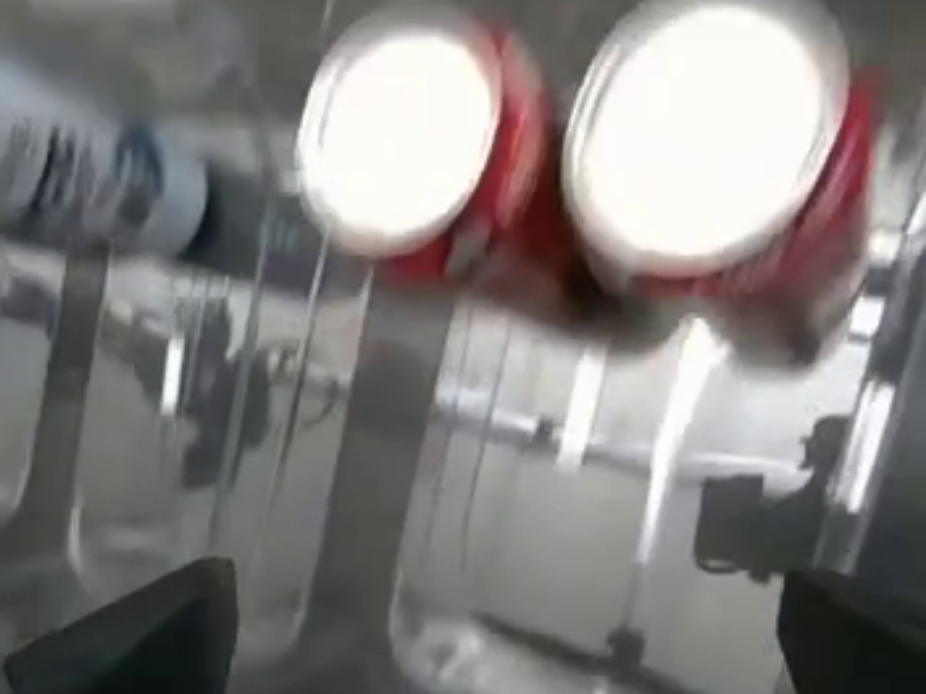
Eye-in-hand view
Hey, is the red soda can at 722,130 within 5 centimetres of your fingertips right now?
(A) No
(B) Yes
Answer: A
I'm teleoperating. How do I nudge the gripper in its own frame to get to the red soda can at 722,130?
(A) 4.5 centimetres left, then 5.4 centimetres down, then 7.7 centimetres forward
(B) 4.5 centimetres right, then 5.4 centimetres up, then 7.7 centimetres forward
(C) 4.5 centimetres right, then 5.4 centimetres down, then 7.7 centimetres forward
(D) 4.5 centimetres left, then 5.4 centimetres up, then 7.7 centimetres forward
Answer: B
